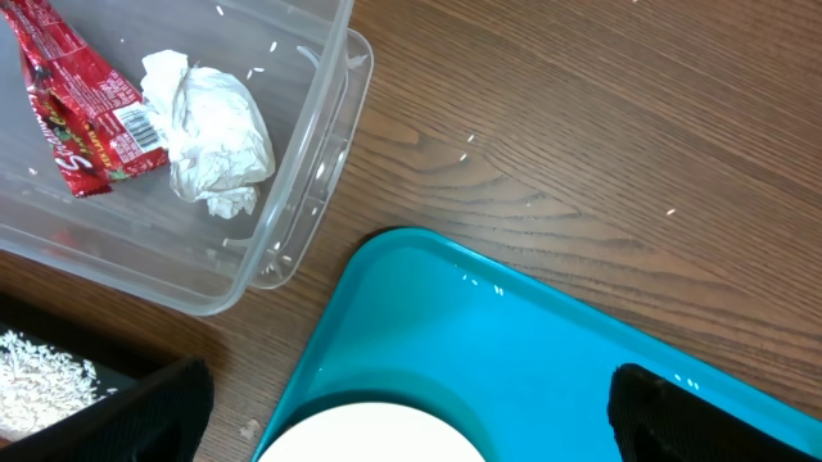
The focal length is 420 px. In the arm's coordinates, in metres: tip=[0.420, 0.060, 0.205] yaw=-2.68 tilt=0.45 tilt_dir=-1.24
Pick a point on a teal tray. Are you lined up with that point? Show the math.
Teal tray: at (450, 338)
Going straight down, the gripper lands at: (392, 275)
Error right in the image: about 0.043 m
Error up in the image: about -0.046 m
Image right, in the arm's axes = (cos(yaw), sin(yaw)) = (cos(-2.68), sin(-2.68)) = (-0.895, -0.445)
Image up, in the arm's axes = (-sin(yaw), cos(yaw)) = (0.445, -0.895)
Move = error right * image right + error up * image up = 0.043 * (-0.895, -0.445) + (-0.046) * (0.445, -0.895) = (-0.059, 0.022) m
New position = tip + move = (0.420, 0.060) + (-0.059, 0.022) = (0.361, 0.082) m
Distance to move = sqrt((-0.059)^2 + 0.022^2) = 0.063 m
Lined up (within 0.02 m)? 0.063 >= 0.02, so no
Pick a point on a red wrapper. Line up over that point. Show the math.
Red wrapper: at (100, 135)
Going straight down, the gripper lands at: (392, 275)
Error right in the image: about -0.168 m
Error up in the image: about 0.085 m
Image right, in the arm's axes = (cos(yaw), sin(yaw)) = (cos(-2.68), sin(-2.68)) = (-0.895, -0.445)
Image up, in the arm's axes = (-sin(yaw), cos(yaw)) = (0.445, -0.895)
Move = error right * image right + error up * image up = -0.168 * (-0.895, -0.445) + 0.085 * (0.445, -0.895) = (0.188, -0.001) m
New position = tip + move = (0.420, 0.060) + (0.188, -0.001) = (0.608, 0.059) m
Distance to move = sqrt(0.188^2 + (-0.001)^2) = 0.188 m
Lined up before moving (within 0.02 m)? 0.188 >= 0.02, so no
